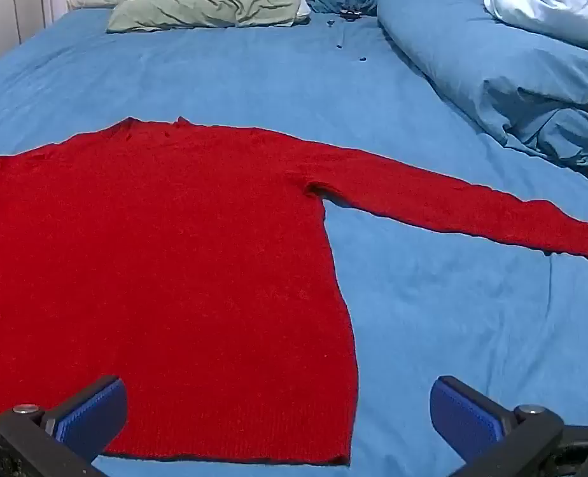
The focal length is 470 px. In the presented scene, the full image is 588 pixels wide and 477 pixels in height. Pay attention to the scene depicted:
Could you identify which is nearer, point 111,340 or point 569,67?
point 111,340

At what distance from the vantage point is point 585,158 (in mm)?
724

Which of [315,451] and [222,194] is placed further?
[222,194]

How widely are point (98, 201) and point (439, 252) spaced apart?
371 millimetres

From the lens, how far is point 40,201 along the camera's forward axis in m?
0.47

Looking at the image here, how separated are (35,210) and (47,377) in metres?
0.23

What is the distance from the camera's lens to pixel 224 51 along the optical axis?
3.910 ft

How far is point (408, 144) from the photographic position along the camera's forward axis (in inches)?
30.04

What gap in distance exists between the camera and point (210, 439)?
0.907 feet

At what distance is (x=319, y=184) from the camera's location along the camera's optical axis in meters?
0.57

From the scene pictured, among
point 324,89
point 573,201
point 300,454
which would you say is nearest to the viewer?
point 300,454

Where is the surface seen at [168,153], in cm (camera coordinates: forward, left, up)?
(59.3, 16.1, 11.2)

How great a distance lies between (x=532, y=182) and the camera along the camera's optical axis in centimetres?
66.5

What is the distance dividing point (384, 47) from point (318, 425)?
1.27m

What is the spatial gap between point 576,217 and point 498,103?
251mm

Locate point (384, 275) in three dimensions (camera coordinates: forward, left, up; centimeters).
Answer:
(45.8, -8.9, -3.5)

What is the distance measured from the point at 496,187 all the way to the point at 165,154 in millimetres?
461

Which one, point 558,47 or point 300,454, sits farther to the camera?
point 558,47

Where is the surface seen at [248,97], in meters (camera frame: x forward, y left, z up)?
(0.893, 0.086, 0.275)

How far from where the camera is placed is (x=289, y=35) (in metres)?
1.39

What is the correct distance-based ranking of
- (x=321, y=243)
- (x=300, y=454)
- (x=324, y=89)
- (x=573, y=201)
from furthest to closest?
(x=324, y=89), (x=573, y=201), (x=321, y=243), (x=300, y=454)

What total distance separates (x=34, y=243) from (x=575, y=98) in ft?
2.75

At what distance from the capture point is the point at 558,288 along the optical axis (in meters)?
0.45
